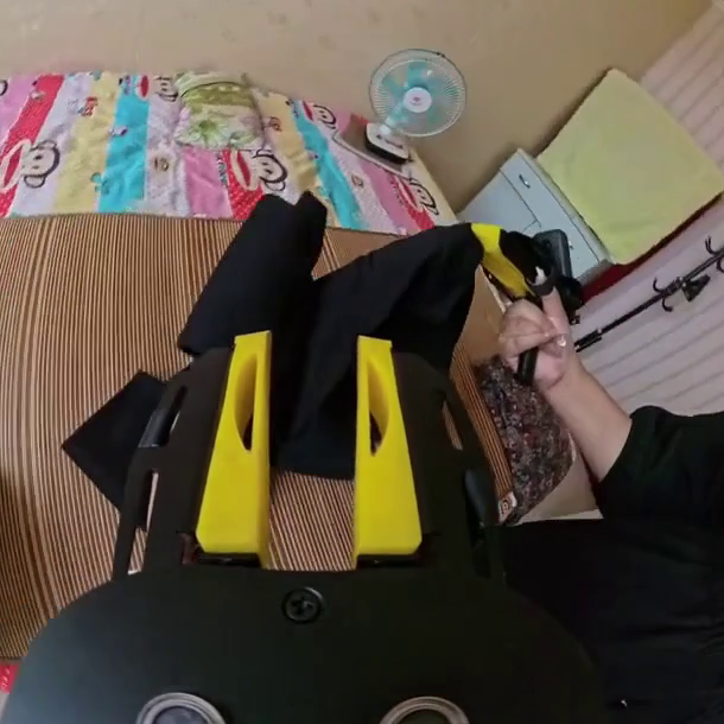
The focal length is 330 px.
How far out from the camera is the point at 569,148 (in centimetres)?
186.1

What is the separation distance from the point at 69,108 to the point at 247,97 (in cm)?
67.3

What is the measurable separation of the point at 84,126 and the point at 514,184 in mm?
2590

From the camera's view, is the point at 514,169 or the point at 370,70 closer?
the point at 370,70

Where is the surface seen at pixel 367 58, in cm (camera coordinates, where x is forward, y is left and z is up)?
(117.2, -7.7, 142.0)

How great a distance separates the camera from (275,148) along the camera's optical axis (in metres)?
1.021

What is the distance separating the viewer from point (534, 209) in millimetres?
2070

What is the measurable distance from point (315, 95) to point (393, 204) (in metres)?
0.744

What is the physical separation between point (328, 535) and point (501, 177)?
2649 mm

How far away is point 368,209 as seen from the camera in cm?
112.9

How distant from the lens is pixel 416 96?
114.3 cm

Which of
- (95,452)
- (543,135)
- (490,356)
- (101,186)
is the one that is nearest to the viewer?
(95,452)

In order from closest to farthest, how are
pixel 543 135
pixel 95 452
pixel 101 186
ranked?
pixel 95 452, pixel 101 186, pixel 543 135

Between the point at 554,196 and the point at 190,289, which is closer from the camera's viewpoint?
the point at 190,289

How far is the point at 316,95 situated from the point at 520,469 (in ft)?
5.777

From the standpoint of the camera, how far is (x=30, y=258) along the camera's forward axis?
443 millimetres

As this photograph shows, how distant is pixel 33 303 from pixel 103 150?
0.554 metres

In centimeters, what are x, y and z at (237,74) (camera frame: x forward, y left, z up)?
(101.2, 48.6, 122.2)

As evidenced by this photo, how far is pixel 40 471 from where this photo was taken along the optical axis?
0.351 metres

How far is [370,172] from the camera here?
126.7 centimetres

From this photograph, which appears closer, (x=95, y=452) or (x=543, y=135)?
(x=95, y=452)

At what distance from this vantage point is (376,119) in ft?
5.008

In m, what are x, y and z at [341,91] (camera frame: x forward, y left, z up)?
(1.309, 0.061, 1.325)
